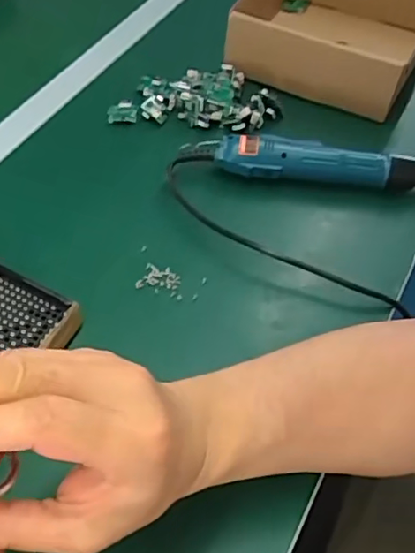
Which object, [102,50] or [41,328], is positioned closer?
[41,328]

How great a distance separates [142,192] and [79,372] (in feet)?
1.123

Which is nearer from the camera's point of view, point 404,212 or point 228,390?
point 228,390

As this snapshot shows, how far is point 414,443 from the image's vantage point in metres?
0.374

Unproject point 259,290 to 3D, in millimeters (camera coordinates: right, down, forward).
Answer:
(43, 12, 498)

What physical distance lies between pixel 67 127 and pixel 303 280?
304 millimetres

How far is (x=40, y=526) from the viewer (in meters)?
0.243

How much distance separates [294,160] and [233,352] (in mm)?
191

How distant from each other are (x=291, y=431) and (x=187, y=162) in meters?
0.312

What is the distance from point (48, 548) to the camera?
9.73 inches

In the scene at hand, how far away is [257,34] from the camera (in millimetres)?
630

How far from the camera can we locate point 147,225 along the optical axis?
0.536 metres

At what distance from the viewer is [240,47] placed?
64.1 cm

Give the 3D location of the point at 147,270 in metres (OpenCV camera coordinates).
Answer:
(-0.053, -0.005, 0.494)

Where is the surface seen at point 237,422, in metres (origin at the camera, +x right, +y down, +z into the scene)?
(0.016, 0.079, 0.312)

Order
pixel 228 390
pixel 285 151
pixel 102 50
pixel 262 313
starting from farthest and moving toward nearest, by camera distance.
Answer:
1. pixel 102 50
2. pixel 285 151
3. pixel 262 313
4. pixel 228 390

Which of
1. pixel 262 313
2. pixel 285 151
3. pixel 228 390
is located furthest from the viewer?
pixel 285 151

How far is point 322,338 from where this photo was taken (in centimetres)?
38.9

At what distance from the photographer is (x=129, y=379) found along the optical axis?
251 millimetres

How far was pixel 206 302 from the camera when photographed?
0.483 metres

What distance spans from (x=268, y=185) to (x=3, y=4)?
112.2 cm

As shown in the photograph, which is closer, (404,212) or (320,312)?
(320,312)
